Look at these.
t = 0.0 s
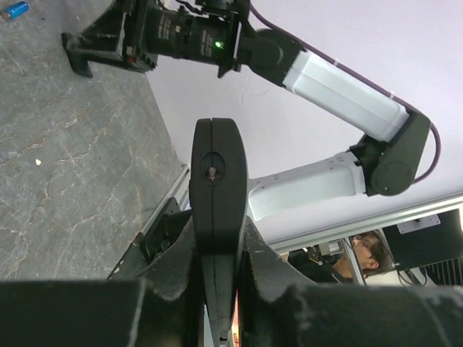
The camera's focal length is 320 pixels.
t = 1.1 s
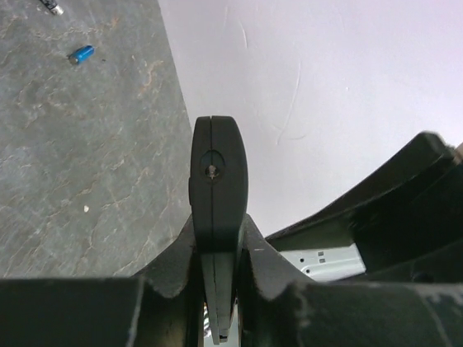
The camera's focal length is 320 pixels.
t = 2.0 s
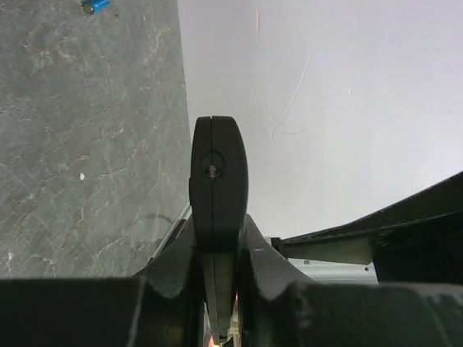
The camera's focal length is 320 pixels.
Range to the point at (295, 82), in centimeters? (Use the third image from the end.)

41.9

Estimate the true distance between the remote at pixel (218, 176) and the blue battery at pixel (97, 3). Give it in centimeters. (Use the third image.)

30.4

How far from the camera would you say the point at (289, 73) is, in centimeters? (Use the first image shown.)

41.4

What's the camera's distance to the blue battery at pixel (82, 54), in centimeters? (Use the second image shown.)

34.5

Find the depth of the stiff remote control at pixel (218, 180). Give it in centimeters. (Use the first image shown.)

7.8

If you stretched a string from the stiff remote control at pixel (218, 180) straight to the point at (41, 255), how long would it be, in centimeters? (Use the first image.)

27.5

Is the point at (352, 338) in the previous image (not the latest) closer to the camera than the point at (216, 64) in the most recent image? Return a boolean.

true

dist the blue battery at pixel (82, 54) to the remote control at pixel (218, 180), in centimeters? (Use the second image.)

33.6

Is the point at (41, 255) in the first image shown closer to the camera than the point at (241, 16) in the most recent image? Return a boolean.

true

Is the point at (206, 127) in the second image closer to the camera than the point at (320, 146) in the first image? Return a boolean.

true

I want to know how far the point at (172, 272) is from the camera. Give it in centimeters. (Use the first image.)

8.2

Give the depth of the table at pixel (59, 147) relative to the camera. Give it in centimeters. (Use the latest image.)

25.0

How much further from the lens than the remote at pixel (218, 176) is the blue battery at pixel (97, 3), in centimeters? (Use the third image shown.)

22.6

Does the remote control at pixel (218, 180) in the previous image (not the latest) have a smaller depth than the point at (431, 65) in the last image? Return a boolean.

true

